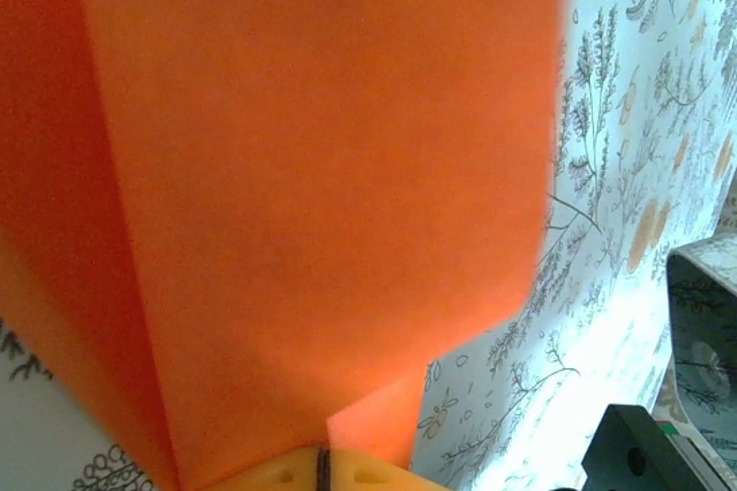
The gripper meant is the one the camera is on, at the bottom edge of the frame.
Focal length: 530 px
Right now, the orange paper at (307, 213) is 4.8 cm from the gripper tips.
